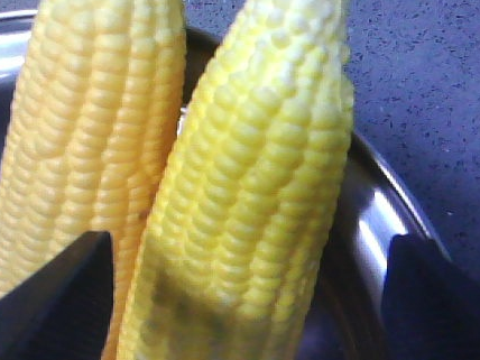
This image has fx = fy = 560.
<question>How far would the fingers have to move in a straight line to touch the shorter cob seen at 242,217 (inches)? Tell me briefly.</question>
<answer>About 0.5 inches straight-line.</answer>
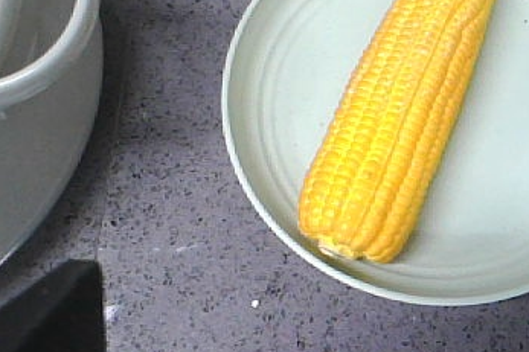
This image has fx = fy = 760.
<question>How far would the fingers have to move in a straight line to touch the taller cob seen at 380,153 (inches)? Tell me briefly.</question>
<answer>About 7.4 inches straight-line.</answer>
